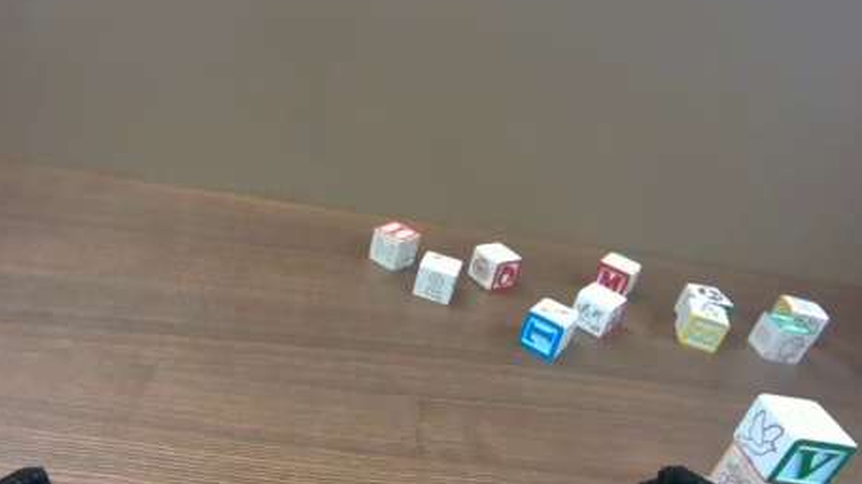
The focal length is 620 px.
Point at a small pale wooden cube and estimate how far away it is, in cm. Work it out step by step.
Location: (441, 265)
Endpoints: (429, 300), (444, 255)
Size in the image = sqrt((444 - 429)^2 + (300 - 255)^2) = 47 px
Real size: about 3.8 cm
Depth = focal length * real size / size in the image = 620 * 3.8 / 47 = 50.1 cm
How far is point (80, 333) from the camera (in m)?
0.391
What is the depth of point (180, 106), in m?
0.579
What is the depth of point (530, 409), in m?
0.401
